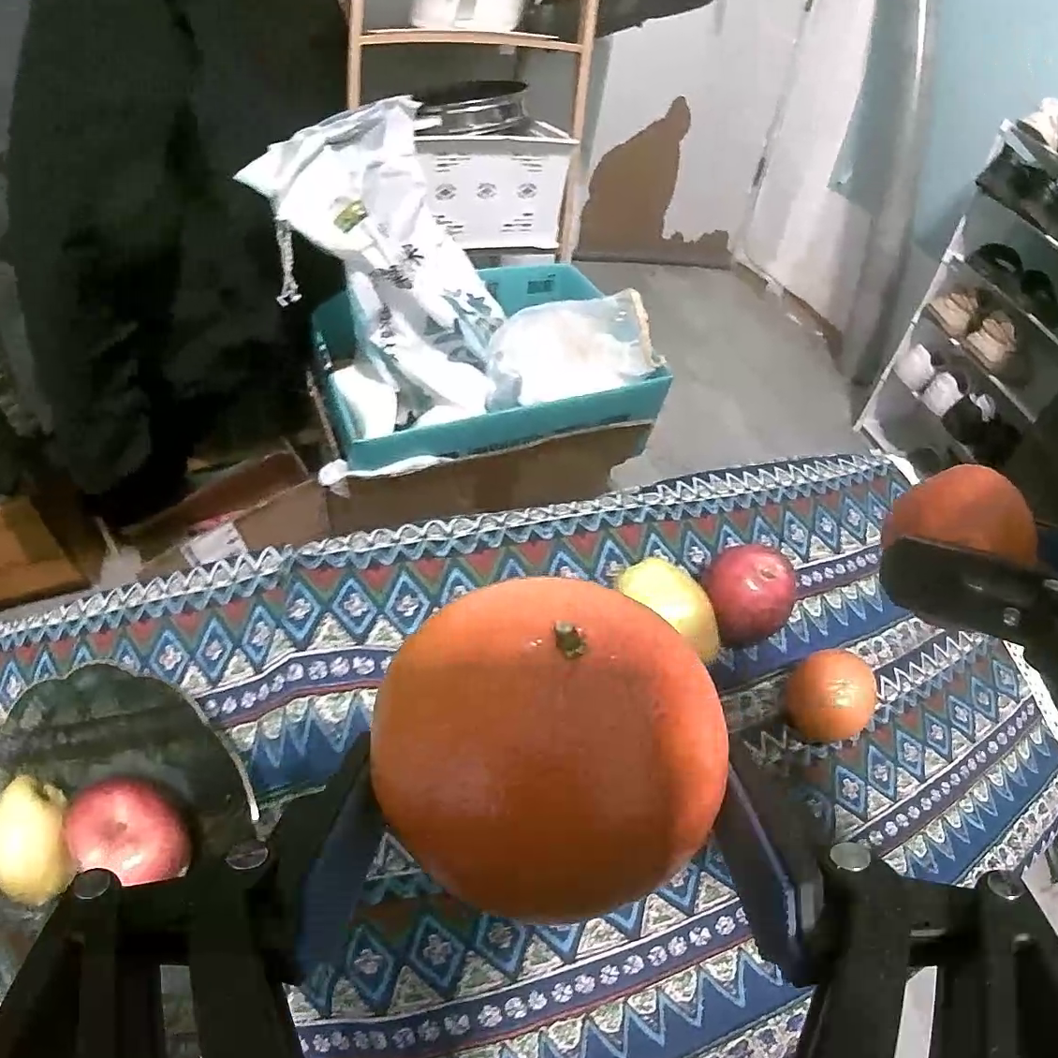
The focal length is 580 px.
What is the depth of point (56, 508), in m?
0.599
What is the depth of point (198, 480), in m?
0.710
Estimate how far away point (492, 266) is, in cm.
69.5
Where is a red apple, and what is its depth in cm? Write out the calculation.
Pixel: (748, 582)
Endpoints: (737, 547), (769, 636)
Size in pixels = sqrt((769 - 737)^2 + (636 - 547)^2) = 95 px
True size ≈ 6.4 cm
Depth = focal length * true size / size in pixels = 580 * 6.4 / 95 = 39.1 cm
